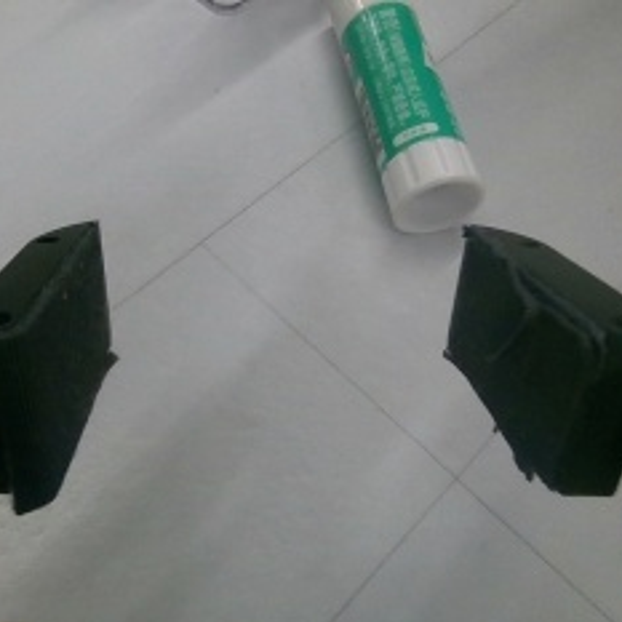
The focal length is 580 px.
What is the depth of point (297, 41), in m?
0.21
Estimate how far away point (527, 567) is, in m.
0.13
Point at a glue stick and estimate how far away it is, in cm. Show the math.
Location: (428, 177)
Opposite edges: (363, 122), (445, 95)
Apparent span = sqrt((445 - 363)^2 + (122 - 95)^2) = 86 px
Real span: about 2.3 cm
Depth = focal length * real span / apparent span = 580 * 2.3 / 86 = 15.5 cm
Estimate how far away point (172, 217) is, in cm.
17.3
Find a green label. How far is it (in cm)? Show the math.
Location: (407, 108)
Opposite edges: (357, 95), (432, 66)
Apparent span = sqrt((432 - 357)^2 + (95 - 66)^2) = 80 px
Real span: about 2.2 cm
Depth = focal length * real span / apparent span = 580 * 2.2 / 80 = 15.9 cm
